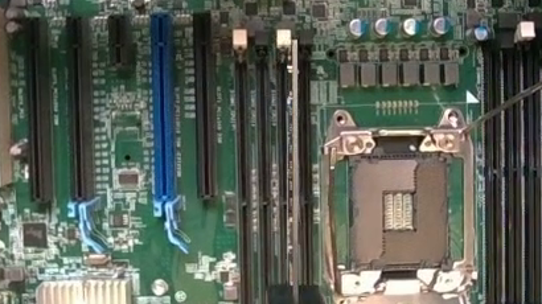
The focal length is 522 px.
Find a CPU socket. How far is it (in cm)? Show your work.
Pixel: (401, 214)
Edges: (323, 213), (475, 211)
Size in pixels = sqrt((475 - 323)^2 + (213 - 211)^2) = 152 px
Physical size: about 7.7 cm
Distance = focal length * physical size / size in pixels = 522 * 7.7 / 152 = 26.4 cm
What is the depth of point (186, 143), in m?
0.26
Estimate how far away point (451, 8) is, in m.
0.26
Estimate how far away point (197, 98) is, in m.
0.26
